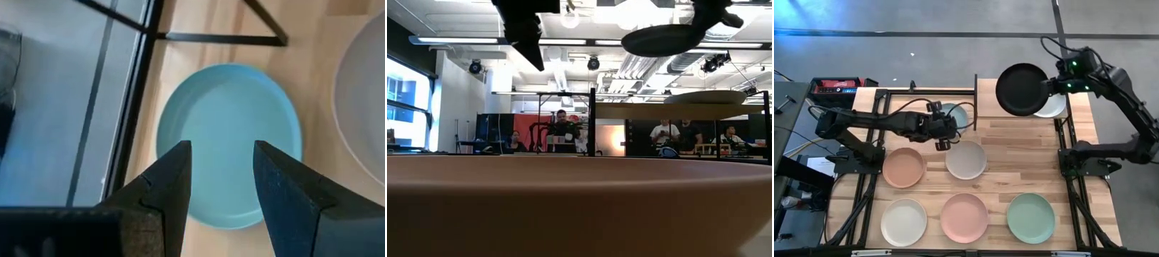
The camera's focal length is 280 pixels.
Counting only the direction the gripper points, the light blue plate at (225,111) is ahead of the jaw tips by 219 mm.
